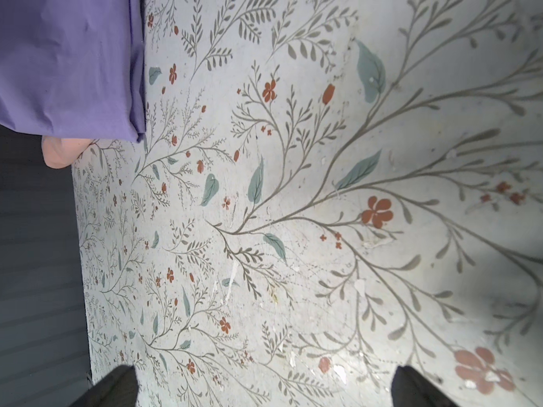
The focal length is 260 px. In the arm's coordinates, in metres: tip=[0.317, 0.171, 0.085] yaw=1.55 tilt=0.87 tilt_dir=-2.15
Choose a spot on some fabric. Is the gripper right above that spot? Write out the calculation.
Fabric: pixel (379, 197)
Going straight down, the gripper lands at: (357, 321)
Error right in the picture ≈ 0.012 m
Error up in the picture ≈ 0.064 m
Picture right, in the arm's axes = (cos(yaw), sin(yaw)) = (cos(1.55), sin(1.55)) = (0.021, 1.000)
Picture up, in the arm's axes = (-sin(yaw), cos(yaw)) = (-1.000, 0.021)
Move = error right × picture right + error up × picture up = 0.012 × (0.021, 1.000) + 0.064 × (-1.000, 0.021) = (-0.064, 0.013) m
Target = tip + move = (0.317, 0.171) + (-0.064, 0.013) = (0.253, 0.184) m
Distance to move = √((-0.064)² + 0.013²) = 0.065 m
Lined up (within 0.02 m)? 0.065 ≥ 0.02, so no
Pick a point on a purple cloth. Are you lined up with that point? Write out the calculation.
Purple cloth: pixel (49, 77)
Going straight down, the gripper lands at: (357, 321)
Error right in the picture ≈ -0.358 m
Error up in the picture ≈ 0.215 m
Picture right, in the arm's axes = (cos(yaw), sin(yaw)) = (cos(1.55), sin(1.55)) = (0.021, 1.000)
Picture up, in the arm's axes = (-sin(yaw), cos(yaw)) = (-1.000, 0.021)
Move = error right × picture right + error up × picture up = -0.358 × (0.021, 1.000) + 0.215 × (-1.000, 0.021) = (-0.223, -0.353) m
Target = tip + move = (0.317, 0.171) + (-0.223, -0.353) = (0.094, -0.182) m
Distance to move = √((-0.223)² + (-0.353)²) = 0.418 m
Lined up (within 0.02 m)? 0.418 ≥ 0.02, so no
